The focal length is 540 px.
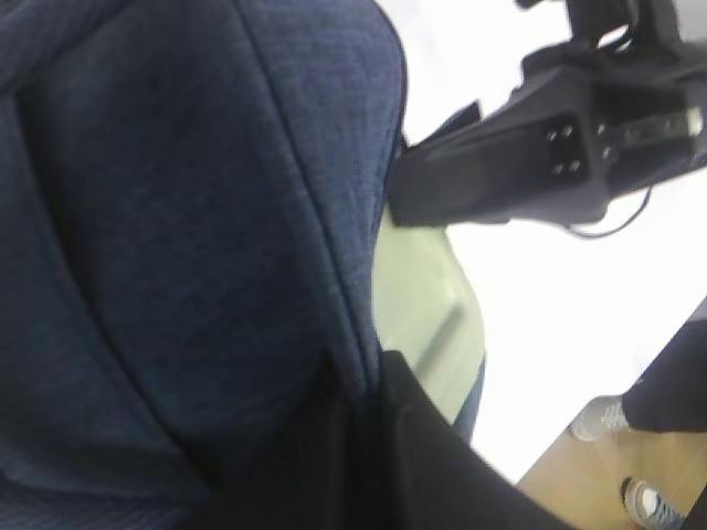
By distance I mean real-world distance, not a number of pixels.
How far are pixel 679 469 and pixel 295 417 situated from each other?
6.298ft

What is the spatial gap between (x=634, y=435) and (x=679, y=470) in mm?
222

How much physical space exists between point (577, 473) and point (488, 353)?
1.193m

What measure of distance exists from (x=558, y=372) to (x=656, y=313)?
0.158 metres

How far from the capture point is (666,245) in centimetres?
58.5

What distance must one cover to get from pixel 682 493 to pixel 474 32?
1.672 metres

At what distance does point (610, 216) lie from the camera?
21.51 inches

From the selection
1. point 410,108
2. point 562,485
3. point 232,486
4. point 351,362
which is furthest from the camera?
point 562,485

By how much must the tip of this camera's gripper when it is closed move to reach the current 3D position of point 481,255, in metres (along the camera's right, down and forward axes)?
(0.105, -0.028, 0.340)

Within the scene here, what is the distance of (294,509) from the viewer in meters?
0.064

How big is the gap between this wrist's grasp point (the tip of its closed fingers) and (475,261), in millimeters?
351

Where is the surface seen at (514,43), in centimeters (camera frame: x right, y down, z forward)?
(15.3, -19.4, 52.2)

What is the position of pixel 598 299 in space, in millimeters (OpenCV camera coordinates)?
(233, 50, 520)

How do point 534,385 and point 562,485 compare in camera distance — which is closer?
point 534,385

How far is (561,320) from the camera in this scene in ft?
1.616

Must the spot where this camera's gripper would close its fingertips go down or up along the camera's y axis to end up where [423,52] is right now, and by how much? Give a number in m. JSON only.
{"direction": "up", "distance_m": 0.202}

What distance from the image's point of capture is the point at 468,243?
45.5 centimetres

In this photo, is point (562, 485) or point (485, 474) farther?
point (562, 485)

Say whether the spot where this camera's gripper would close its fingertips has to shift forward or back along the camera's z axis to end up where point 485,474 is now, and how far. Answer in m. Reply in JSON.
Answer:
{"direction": "back", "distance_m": 0.046}

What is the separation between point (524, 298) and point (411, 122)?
0.594 feet

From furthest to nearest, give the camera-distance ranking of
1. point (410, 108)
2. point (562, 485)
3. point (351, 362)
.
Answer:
1. point (562, 485)
2. point (410, 108)
3. point (351, 362)

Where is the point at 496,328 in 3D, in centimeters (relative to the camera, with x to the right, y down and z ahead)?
(11.9, 6.8, 45.4)

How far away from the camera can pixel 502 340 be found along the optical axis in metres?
0.454

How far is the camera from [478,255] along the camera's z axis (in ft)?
1.504

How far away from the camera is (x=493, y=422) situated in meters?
0.435

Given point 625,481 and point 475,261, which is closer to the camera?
point 475,261

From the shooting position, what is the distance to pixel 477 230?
1.518 feet
